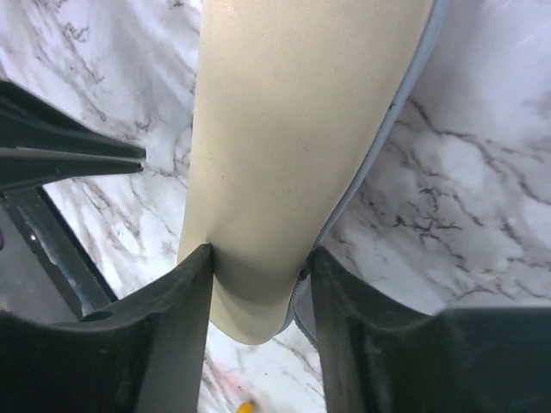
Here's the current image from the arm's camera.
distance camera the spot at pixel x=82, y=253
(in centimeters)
38.0
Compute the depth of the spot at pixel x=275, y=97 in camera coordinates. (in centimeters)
9.9
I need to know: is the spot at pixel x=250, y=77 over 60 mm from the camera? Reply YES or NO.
YES.
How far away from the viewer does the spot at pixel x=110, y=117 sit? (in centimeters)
24.7
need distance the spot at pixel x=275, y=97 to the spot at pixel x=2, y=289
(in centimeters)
83.5
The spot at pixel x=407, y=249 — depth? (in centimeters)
15.1
